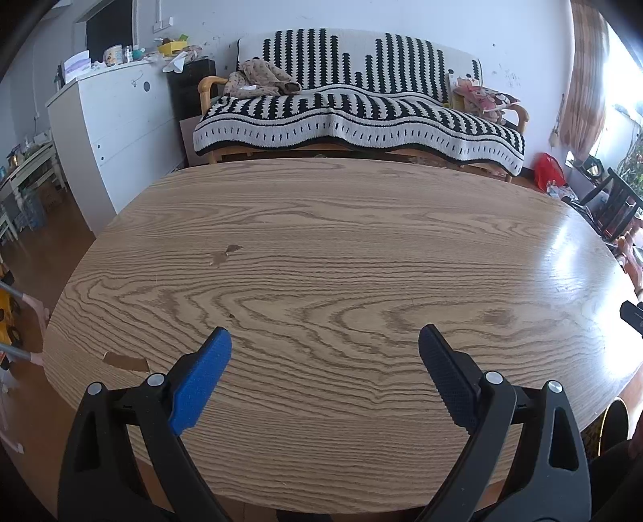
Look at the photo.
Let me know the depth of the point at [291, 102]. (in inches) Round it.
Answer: About 36 in.
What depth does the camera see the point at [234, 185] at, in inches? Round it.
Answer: 16 in, roughly.
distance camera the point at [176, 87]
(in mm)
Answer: The depth is 1121 mm.
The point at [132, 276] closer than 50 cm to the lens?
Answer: yes
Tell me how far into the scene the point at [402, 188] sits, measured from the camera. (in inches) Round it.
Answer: The depth is 16 in.
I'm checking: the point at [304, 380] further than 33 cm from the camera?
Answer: no
